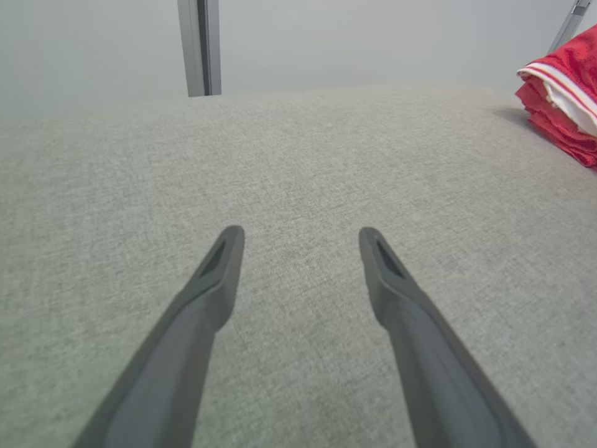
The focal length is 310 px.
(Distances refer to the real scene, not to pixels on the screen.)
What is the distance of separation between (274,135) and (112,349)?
0.17m

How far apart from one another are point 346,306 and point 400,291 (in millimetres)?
56

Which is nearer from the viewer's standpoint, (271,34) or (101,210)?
(101,210)

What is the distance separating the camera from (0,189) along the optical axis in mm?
166

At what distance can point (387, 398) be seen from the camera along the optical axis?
106mm

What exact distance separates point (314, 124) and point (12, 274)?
0.21 m

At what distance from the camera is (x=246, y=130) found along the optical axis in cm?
23.7

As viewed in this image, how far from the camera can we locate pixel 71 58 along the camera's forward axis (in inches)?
18.21

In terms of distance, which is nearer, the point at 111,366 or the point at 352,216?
the point at 111,366

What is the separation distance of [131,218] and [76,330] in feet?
0.20

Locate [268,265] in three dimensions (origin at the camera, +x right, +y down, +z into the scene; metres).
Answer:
(-0.013, 0.019, 0.141)

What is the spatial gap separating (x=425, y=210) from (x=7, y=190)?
0.24 meters

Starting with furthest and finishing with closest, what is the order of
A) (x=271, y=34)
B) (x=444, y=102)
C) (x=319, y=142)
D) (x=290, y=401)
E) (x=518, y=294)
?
(x=271, y=34) > (x=444, y=102) > (x=319, y=142) > (x=518, y=294) > (x=290, y=401)

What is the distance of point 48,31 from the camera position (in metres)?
0.43

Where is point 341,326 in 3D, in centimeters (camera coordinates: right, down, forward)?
(1.7, 4.1, 12.3)

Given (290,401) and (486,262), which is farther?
(486,262)

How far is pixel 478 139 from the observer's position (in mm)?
271

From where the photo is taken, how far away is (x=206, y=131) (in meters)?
0.23

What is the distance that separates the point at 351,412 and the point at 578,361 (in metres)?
0.10

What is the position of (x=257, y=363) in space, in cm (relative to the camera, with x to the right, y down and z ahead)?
(-1.4, 4.9, 10.9)

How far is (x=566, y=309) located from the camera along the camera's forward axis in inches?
5.55

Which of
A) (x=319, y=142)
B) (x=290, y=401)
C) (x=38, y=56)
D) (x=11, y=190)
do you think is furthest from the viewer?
(x=38, y=56)

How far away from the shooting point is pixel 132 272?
132mm
